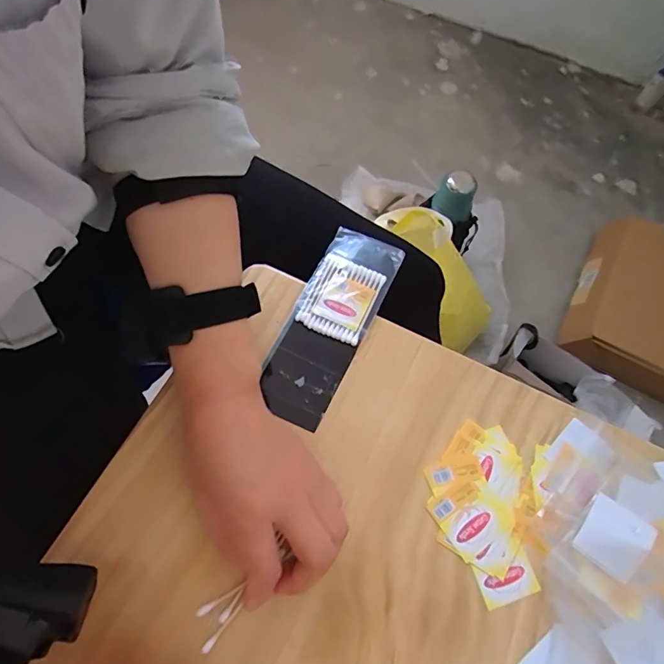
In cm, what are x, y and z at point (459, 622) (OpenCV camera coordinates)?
(8.2, 18.6, 29.1)

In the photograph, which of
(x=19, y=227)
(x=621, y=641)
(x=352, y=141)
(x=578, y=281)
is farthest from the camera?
(x=352, y=141)

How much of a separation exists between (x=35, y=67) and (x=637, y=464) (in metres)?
0.431

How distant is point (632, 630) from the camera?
0.945 ft

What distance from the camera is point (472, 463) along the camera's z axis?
1.082ft

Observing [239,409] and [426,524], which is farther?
[426,524]

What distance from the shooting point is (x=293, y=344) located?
1.185 feet

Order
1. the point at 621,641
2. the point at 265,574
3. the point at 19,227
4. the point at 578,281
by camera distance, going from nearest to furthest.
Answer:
the point at 19,227 → the point at 265,574 → the point at 621,641 → the point at 578,281

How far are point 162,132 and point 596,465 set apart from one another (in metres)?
0.368

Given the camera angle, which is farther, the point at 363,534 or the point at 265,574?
the point at 363,534

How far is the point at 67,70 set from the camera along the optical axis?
0.608 ft

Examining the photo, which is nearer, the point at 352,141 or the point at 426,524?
the point at 426,524

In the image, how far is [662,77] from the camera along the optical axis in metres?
1.350

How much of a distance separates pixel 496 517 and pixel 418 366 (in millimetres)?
120

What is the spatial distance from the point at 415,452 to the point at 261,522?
129 mm

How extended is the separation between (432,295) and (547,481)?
0.853 feet

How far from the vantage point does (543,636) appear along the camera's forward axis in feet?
0.944

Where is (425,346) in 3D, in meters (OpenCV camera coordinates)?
(0.077, 0.012, 0.370)

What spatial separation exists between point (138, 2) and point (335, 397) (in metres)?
0.265

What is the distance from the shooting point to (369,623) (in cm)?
28.7

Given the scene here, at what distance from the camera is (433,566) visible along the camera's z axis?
0.303 metres

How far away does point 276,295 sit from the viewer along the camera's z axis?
1.243ft

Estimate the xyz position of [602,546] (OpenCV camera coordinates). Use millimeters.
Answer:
(179, 142, 299)
